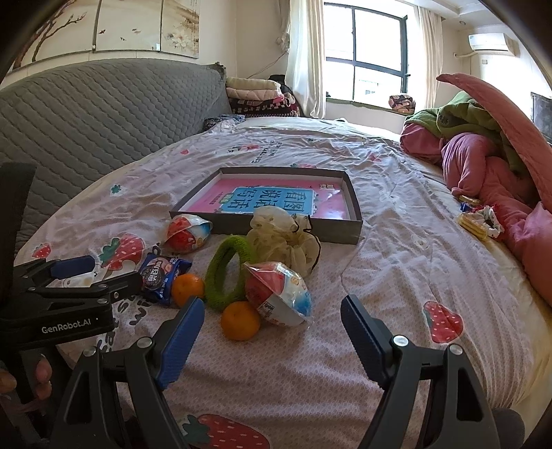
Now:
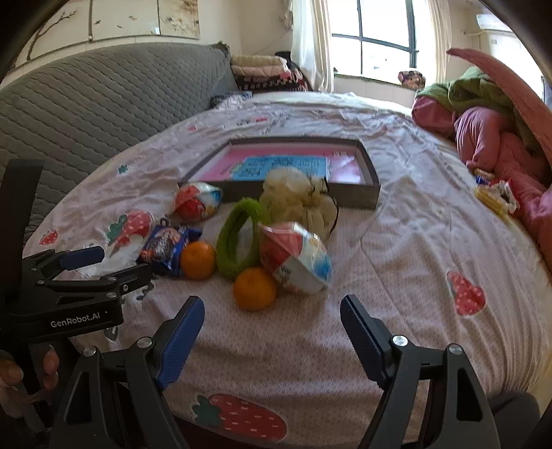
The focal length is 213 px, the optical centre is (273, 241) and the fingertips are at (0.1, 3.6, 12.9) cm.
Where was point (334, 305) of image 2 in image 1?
[313, 336]
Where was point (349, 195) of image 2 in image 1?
[332, 230]
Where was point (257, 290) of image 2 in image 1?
[242, 322]
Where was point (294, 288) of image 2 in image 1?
[276, 322]
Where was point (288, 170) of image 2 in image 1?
[275, 208]
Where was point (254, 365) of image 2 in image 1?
[239, 389]
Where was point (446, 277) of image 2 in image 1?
[423, 308]
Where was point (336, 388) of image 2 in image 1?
[314, 410]
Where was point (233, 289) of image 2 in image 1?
[221, 320]
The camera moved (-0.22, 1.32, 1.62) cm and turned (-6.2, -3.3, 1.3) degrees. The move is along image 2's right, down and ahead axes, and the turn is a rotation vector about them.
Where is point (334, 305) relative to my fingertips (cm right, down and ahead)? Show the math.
In image 1: (313, 336)
Lens distortion: small
With the camera's turn undone = (313, 336) rotated by (6.2, 3.3, -1.3) degrees = (326, 310)
Parallax in x = 326 - 334 = -8 px, too small to triangulate
Depth ~ 17.0 cm
Right of the camera ~ 5.1 cm
Down from the camera ~ 5.4 cm
From the fingertips = (right, down, depth) - fingertips = (5.1, 5.4, 17.0) - (0.1, 3.6, 12.9) = (5.0, 1.8, 4.1) cm
Between the fingers? no
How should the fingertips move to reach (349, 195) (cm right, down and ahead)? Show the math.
In image 1: (332, 230)
Lens distortion: too large to triangulate
Depth ~ 25.8 cm
Right of the camera ~ 9.7 cm
Down from the camera ~ -6.0 cm
From the fingertips = (right, down, depth) - fingertips = (9.7, -6.0, 25.8) - (0.1, 3.6, 12.9) = (9.6, -9.6, 12.9) cm
Between the fingers? no
